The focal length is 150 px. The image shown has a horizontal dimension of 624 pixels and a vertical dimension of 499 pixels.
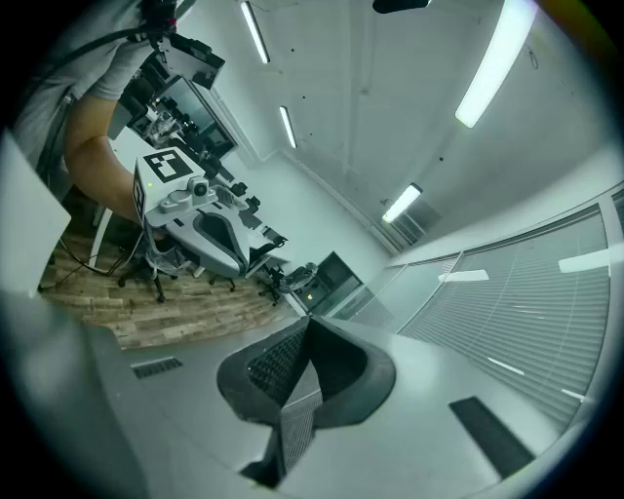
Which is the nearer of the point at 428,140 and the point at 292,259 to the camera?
the point at 428,140

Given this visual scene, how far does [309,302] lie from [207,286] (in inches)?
116.36

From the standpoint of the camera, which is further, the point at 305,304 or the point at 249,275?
the point at 305,304

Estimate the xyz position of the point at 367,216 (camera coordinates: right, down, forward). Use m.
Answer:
(1.470, -0.763, 3.748)

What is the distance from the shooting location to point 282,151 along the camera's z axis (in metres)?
4.669

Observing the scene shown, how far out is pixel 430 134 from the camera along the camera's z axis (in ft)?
5.175

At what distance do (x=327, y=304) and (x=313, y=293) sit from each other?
19.77 inches

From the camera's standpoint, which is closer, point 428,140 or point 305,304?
point 428,140

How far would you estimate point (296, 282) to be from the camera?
312.7cm

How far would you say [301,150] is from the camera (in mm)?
4518

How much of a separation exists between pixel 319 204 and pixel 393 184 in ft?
7.061

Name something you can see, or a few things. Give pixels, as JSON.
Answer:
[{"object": "blinds", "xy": [527, 322]}]

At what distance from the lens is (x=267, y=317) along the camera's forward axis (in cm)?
253.6

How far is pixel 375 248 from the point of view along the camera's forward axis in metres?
3.864

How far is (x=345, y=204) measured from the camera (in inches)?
154.35

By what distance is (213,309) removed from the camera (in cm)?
159.3

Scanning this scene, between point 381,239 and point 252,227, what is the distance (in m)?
3.121

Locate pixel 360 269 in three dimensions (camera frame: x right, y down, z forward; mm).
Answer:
(1311, 661, 3857)
